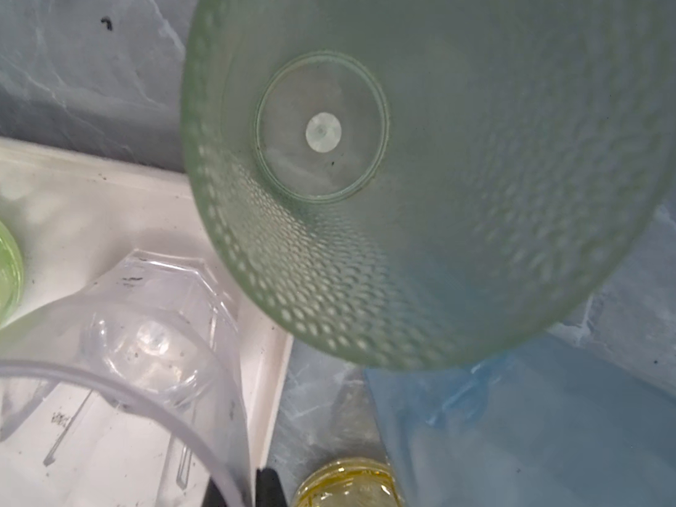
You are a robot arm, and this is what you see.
If you stretched a string from the spot at pixel (516, 333) straight to the spot at pixel (667, 81), how long would it be? Answer: 42 millimetres.
Is the distance from the camera to the spot at pixel (667, 81) smaller than the distance from the camera to the spot at pixel (358, 138)? Answer: Yes.
What is the distance between the camera and the spot at pixel (208, 179)? Answer: 60 millimetres.
Distance from camera to the spot at pixel (516, 333): does it exceed 100 millimetres? Answer: No.
Find which of the spot at pixel (222, 42) and the spot at pixel (109, 176) lies farther from the camera. Answer: The spot at pixel (109, 176).
Estimate the true distance between the spot at pixel (208, 179) and the spot at pixel (358, 138). Answer: 109 millimetres.
